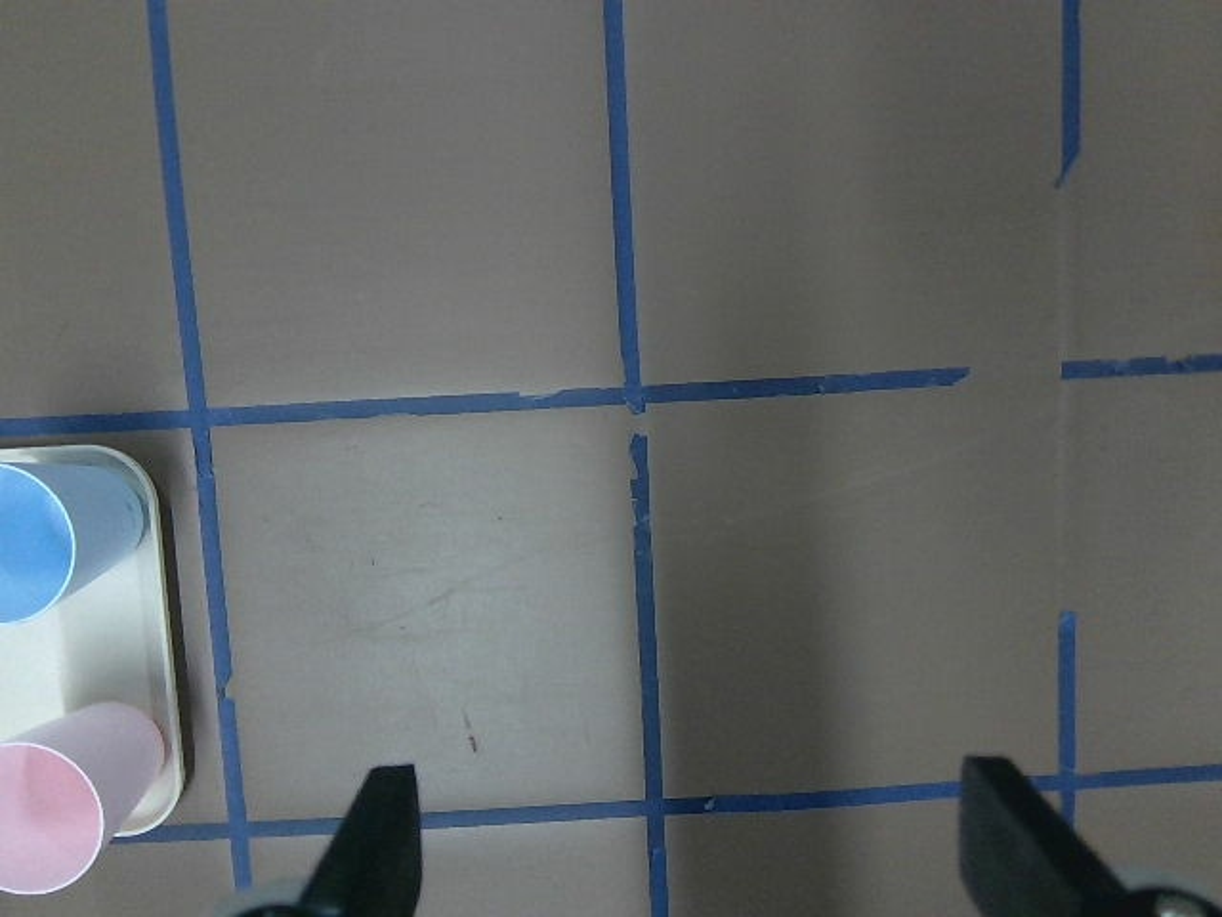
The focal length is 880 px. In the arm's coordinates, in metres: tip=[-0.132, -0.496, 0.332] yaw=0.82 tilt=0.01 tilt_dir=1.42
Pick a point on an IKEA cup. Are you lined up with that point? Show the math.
IKEA cup: at (79, 772)
Spot straight below the gripper: (632, 505)
Offset right in the picture ≈ -0.291 m
Offset up in the picture ≈ -0.132 m
Picture right, in the arm's axes = (cos(yaw), sin(yaw)) = (cos(0.82), sin(0.82)) = (0.682, 0.731)
Picture up, in the arm's axes = (-sin(yaw), cos(yaw)) = (-0.731, 0.682)
Move = offset right * picture right + offset up * picture up = -0.291 * (0.682, 0.731) + (-0.132) * (-0.731, 0.682) = (-0.102, -0.303) m
New position = tip + move = (-0.132, -0.496) + (-0.102, -0.303) = (-0.234, -0.799) m
Distance to move = sqrt((-0.102)^2 + (-0.303)^2) = 0.320 m
Lined up (within 0.02 m)? 0.320 >= 0.02, so no
